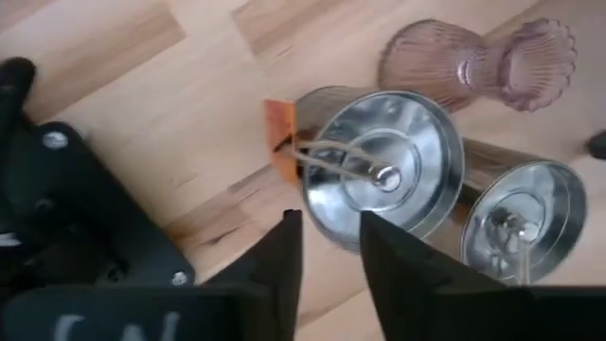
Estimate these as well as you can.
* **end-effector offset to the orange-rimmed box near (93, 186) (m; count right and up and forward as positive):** Not found.
